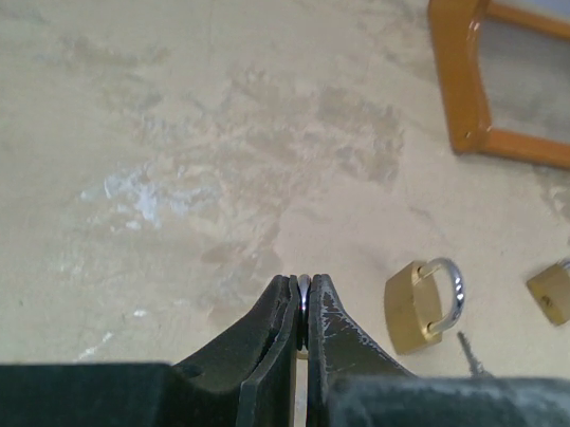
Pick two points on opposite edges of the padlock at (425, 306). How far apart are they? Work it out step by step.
Actual span ≈ 4.6 cm
Opposite edges: (419, 261), (430, 343)
Span in the image = sqrt((430 - 419)^2 + (343 - 261)^2) = 83 px
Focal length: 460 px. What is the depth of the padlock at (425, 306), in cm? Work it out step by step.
Depth = focal length * actual span / span in the image = 460 * 4.6 / 83 = 25.5 cm
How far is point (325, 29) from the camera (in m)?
0.395
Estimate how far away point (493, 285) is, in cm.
32.5
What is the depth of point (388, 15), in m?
0.431
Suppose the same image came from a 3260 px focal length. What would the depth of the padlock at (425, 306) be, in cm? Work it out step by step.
Depth = focal length * actual span / span in the image = 3260 * 4.6 / 83 = 180.7 cm
